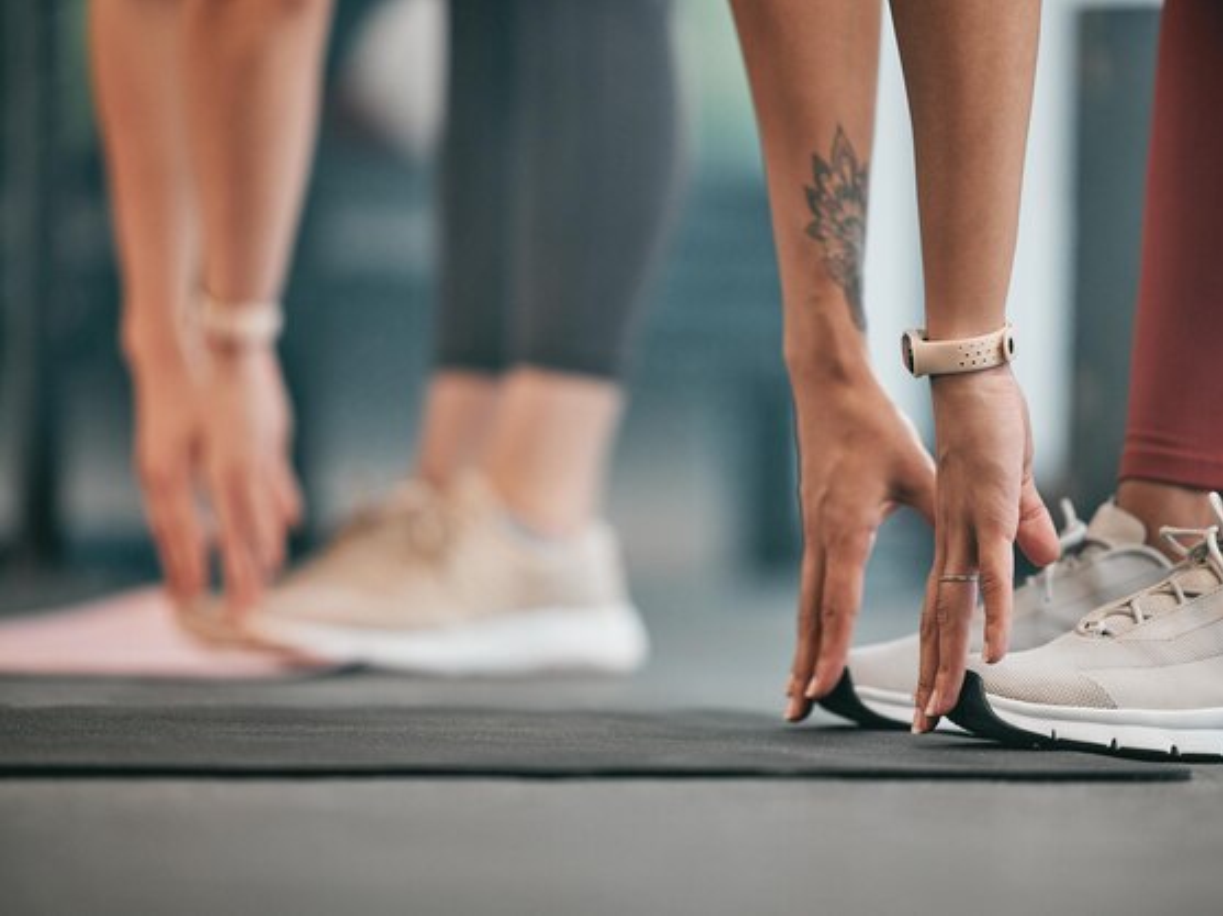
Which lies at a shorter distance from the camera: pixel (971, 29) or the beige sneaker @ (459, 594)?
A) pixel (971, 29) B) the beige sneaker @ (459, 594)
A)
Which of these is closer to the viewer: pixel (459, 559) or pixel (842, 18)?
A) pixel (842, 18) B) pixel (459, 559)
A)
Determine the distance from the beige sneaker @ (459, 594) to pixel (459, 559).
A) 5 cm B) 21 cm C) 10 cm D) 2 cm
D)
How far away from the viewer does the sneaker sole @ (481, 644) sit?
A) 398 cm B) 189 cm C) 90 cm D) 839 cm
B)
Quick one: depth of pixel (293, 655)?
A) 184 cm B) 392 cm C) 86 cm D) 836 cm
A)
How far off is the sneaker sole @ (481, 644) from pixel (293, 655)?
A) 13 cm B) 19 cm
A)
